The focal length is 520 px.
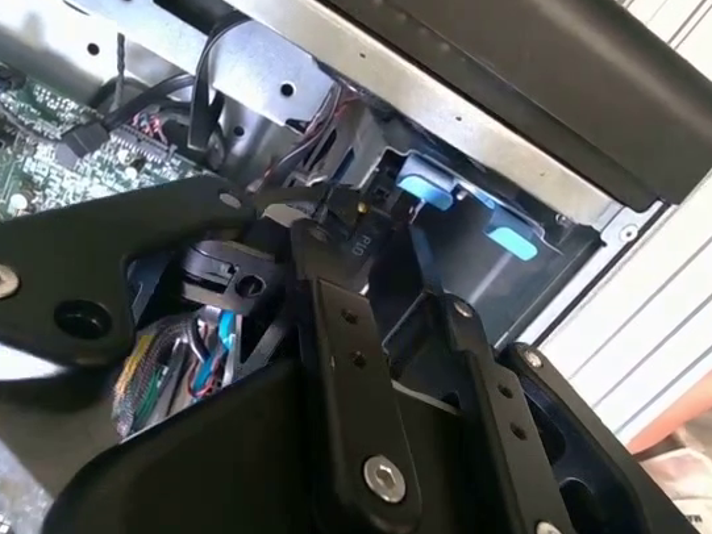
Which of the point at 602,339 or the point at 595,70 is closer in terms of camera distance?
the point at 595,70

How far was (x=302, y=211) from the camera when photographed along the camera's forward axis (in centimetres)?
13.7

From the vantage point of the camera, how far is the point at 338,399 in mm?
73

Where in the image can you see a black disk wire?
[352, 249]

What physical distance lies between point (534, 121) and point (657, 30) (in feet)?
0.711

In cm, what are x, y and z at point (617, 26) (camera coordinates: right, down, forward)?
(6.2, -5.7, 12.2)

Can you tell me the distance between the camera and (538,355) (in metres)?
0.119

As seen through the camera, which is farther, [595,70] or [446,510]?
[595,70]

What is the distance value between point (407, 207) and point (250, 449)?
103 millimetres

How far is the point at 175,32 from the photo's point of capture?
0.175 m

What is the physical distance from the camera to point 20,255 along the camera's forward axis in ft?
0.227

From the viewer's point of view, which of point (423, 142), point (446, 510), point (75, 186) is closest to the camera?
point (446, 510)

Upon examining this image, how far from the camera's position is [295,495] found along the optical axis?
66mm

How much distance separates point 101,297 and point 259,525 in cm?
3.6

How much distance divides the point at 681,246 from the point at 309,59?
296 millimetres

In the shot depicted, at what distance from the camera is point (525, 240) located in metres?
0.153

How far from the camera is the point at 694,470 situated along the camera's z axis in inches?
23.04

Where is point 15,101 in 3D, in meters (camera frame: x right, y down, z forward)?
(-0.172, -0.084, 0.255)
